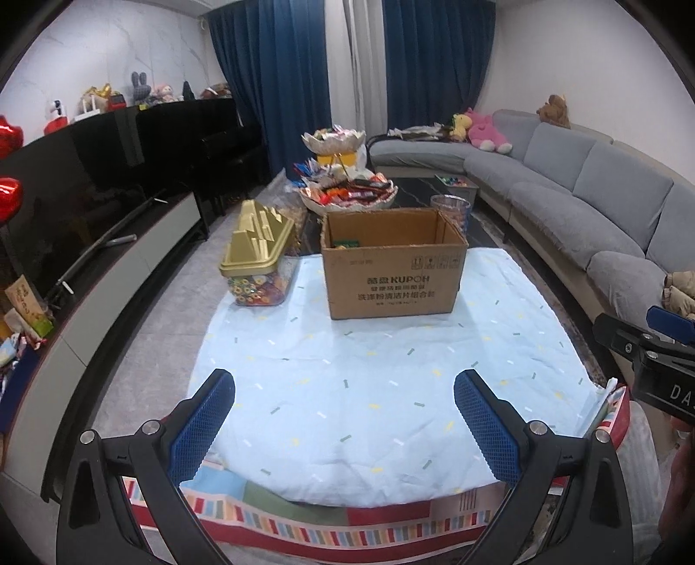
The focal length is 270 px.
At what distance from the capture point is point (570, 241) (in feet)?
2.556

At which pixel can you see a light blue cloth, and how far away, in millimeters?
(369, 383), 386 millimeters

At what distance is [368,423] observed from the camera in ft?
1.104

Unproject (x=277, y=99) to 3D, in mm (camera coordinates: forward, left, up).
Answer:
(2082, 670, 1950)

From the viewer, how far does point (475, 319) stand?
0.464 meters

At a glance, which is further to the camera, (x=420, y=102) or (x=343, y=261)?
(x=420, y=102)

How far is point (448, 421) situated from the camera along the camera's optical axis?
322mm

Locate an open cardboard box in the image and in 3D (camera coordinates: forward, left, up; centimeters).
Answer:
[391, 270], at (41.7, -7.4, 4.0)

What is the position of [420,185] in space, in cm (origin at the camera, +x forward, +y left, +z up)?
(109.2, -33.8, 49.0)

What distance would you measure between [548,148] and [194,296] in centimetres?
263.3

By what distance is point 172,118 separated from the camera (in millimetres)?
1289

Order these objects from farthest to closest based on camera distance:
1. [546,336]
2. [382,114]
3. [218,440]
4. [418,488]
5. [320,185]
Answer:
[382,114] > [320,185] > [546,336] > [218,440] > [418,488]

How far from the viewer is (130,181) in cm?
118.6

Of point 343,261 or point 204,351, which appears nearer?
point 343,261

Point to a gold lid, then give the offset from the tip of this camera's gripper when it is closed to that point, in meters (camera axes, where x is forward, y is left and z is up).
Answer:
(256,257), offset (0.347, 0.163, 0.106)

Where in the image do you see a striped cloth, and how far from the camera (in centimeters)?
(330, 517), 27.9 centimeters

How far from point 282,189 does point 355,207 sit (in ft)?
0.852

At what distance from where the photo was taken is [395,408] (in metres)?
0.350

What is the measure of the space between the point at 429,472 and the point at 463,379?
0.846ft

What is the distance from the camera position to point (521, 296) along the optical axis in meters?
0.496

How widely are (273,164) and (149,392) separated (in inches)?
96.56
